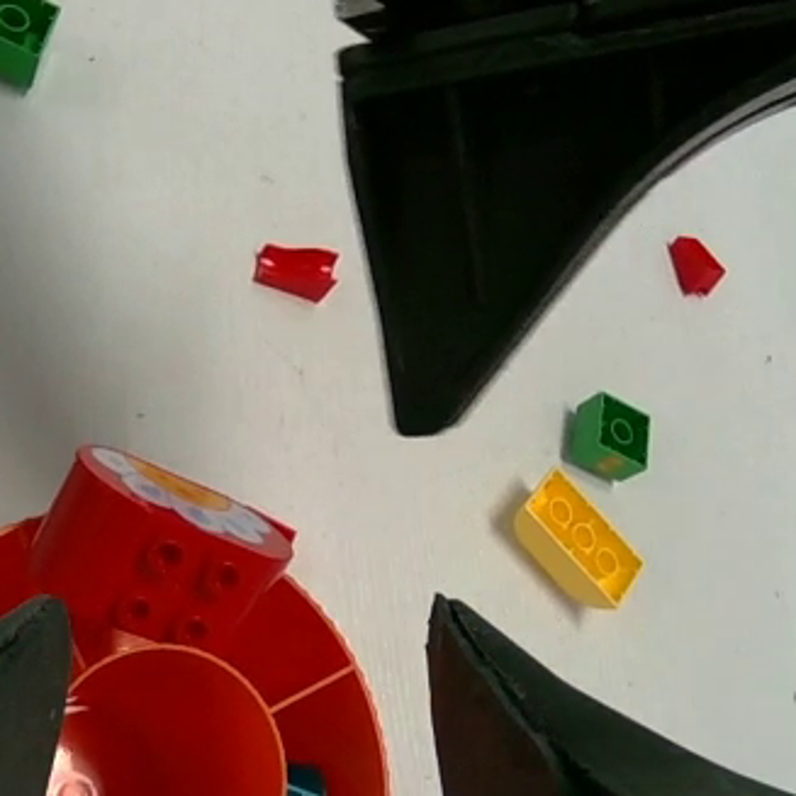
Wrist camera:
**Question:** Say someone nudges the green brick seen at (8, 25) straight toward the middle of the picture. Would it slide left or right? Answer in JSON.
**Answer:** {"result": "right"}

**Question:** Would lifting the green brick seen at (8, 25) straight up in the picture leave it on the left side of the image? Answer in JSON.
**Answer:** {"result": "yes"}

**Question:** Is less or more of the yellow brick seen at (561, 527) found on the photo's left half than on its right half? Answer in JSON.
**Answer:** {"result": "less"}

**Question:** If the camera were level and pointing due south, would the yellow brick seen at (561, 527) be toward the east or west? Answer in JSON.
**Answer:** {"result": "west"}

